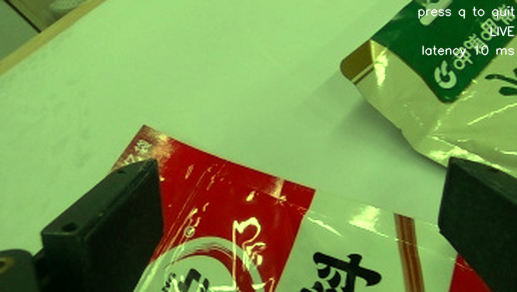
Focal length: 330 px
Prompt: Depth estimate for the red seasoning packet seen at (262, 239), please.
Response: about 142 mm

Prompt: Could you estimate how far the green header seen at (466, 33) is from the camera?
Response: about 160 mm

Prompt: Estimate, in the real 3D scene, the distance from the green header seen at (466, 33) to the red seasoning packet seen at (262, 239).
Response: about 139 mm

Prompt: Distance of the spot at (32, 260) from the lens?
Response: about 61 mm

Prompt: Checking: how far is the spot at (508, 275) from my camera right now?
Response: about 70 mm

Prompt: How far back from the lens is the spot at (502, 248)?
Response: about 71 mm

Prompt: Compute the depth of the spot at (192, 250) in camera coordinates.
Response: about 149 mm

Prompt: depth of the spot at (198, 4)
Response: about 276 mm

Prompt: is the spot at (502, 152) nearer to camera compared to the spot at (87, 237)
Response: no

